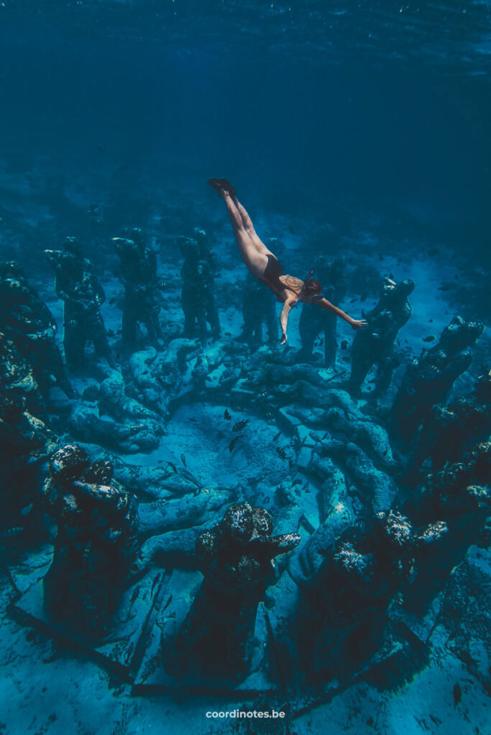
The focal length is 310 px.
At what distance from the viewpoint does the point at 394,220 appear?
32750 mm

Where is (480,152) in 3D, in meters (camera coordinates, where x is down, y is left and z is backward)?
(-44.12, -48.17, -64.44)

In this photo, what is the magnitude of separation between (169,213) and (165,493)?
2580 centimetres

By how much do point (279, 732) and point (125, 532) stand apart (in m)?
3.51

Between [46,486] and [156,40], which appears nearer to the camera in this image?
[46,486]

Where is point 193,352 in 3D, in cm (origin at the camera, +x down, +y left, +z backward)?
(-57, 192, -1169)

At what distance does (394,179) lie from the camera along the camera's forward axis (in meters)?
55.9

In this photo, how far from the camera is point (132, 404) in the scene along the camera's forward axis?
28.3 ft

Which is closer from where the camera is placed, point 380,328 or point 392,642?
point 392,642

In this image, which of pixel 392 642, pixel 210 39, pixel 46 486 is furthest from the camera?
pixel 210 39

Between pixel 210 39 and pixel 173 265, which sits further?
pixel 210 39

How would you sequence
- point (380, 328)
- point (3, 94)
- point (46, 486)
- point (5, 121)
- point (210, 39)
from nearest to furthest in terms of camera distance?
point (46, 486)
point (380, 328)
point (210, 39)
point (5, 121)
point (3, 94)

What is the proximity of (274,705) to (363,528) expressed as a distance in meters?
2.73

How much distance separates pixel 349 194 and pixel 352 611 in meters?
45.2

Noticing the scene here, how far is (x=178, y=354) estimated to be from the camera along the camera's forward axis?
1082cm

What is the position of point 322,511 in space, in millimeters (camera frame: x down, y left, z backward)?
(3083, -1645, -6727)

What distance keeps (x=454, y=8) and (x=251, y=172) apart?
26.9 meters

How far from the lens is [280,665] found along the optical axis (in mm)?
4633

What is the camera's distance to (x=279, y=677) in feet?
14.9

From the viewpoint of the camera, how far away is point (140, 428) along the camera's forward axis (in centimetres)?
791

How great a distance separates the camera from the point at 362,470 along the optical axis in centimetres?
714

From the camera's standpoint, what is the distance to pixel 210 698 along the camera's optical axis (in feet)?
14.8

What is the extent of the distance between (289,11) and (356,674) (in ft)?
118
